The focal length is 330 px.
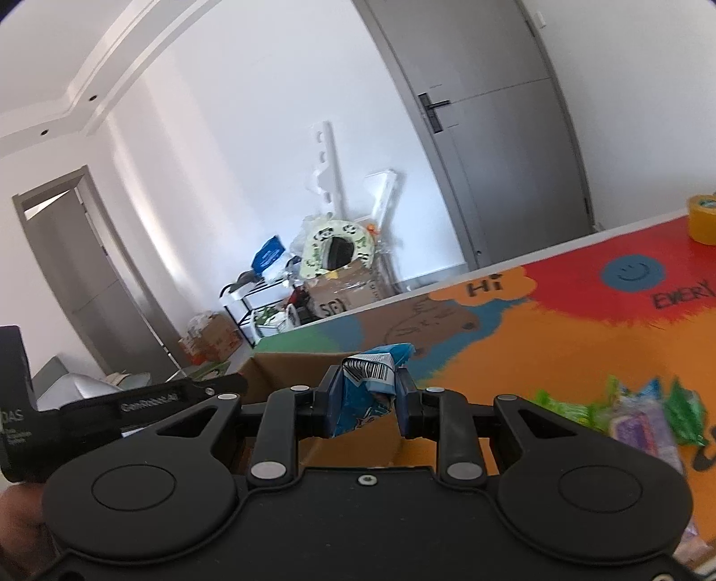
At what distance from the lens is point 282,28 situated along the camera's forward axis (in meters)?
1.424

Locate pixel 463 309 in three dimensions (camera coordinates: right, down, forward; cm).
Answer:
(13.0, 1.9, 44.2)

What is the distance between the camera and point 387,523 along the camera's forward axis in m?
0.045

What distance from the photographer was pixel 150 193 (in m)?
2.099

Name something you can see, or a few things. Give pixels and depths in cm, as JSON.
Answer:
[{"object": "barcode", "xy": [370, 368], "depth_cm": 13.2}]

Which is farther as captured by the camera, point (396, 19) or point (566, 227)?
point (566, 227)

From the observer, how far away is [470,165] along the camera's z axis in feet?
5.493

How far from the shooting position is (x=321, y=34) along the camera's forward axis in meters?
1.426

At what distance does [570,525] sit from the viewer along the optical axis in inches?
1.45

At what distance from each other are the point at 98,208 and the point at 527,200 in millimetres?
3170

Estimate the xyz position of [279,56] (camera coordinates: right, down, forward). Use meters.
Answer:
(-0.508, -1.377, 1.522)

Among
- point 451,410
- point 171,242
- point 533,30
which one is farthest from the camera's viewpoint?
point 171,242

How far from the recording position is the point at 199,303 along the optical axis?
2529 mm

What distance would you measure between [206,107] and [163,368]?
216.5 centimetres

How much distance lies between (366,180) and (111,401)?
1823 mm

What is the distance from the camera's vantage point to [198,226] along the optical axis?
2.185 meters

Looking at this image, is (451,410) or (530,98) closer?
(451,410)

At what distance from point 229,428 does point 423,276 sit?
6.629 feet
